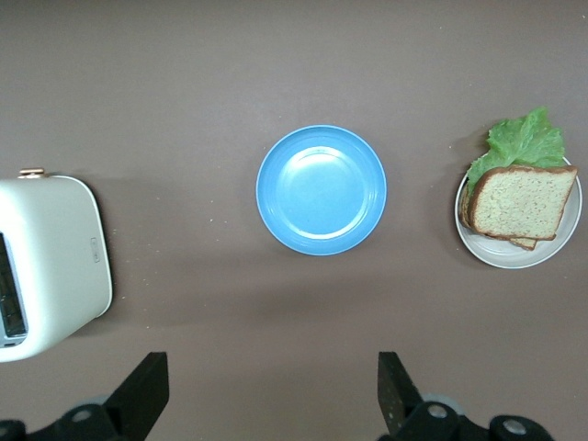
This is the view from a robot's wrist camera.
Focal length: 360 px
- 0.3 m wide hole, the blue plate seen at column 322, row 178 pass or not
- yes
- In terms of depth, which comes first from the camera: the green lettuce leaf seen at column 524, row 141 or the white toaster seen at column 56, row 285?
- The white toaster, by the look of it.
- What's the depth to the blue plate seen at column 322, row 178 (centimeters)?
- The blue plate seen at column 322, row 178 sits about 56 cm away.
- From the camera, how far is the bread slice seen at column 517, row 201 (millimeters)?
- I'd say 521 mm.
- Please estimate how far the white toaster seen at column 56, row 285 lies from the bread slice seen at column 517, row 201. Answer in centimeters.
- Close to 64 cm.
